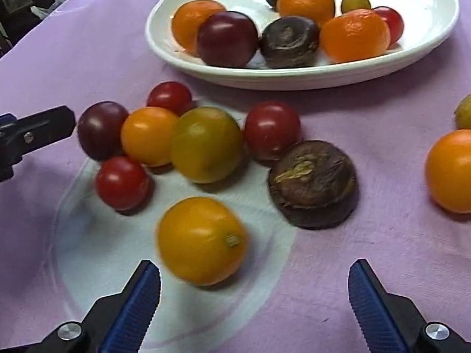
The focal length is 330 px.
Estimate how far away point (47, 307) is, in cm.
14.9
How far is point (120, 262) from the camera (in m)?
0.159
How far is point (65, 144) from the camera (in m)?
0.233
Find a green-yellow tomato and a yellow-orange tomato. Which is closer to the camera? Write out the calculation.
Green-yellow tomato: pixel (206, 145), depth ≈ 15.3 cm
Yellow-orange tomato: pixel (200, 240), depth ≈ 12.6 cm
Depths: 12.6 < 15.3
Closer to the camera: yellow-orange tomato
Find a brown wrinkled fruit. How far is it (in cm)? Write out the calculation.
Pixel: (313, 184)
Edge pixels: (285, 153), (346, 219)
Apparent size = √((346 - 285)² + (219 - 153)²) = 90 px
Actual size ≈ 4.2 cm
Depth = focal length · actual size / apparent size = 330 · 4.2 / 90 = 15.4 cm
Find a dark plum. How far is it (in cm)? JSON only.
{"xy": [227, 39], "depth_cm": 19.1}
